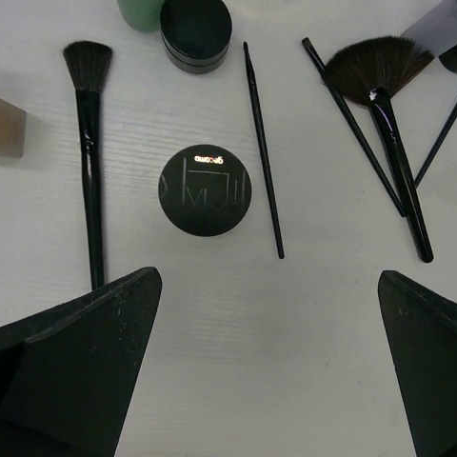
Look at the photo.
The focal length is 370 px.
1. What's the distance between the gripper's fingertips and the black brush located at (89, 59)?
Around 0.196 meters.
